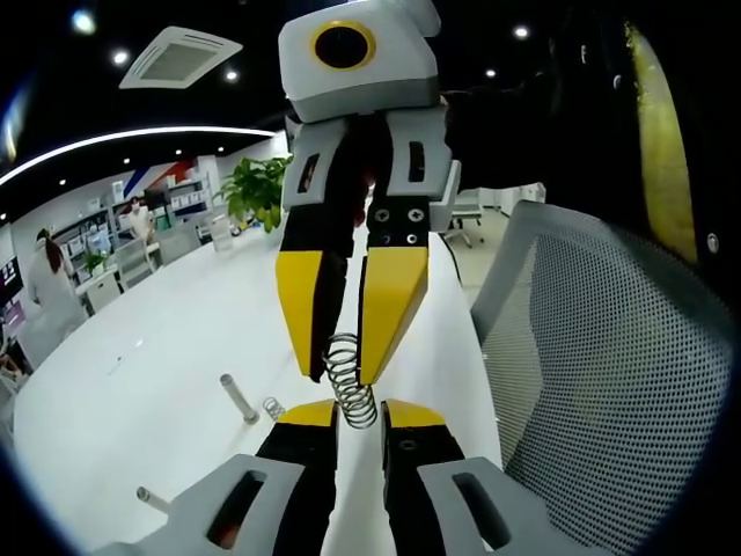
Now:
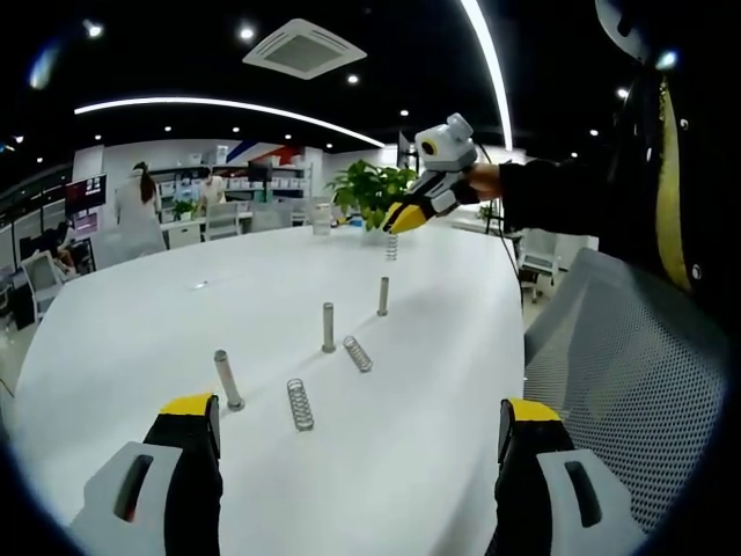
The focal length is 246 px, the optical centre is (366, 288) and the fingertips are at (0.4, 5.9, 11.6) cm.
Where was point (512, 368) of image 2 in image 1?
[465, 357]
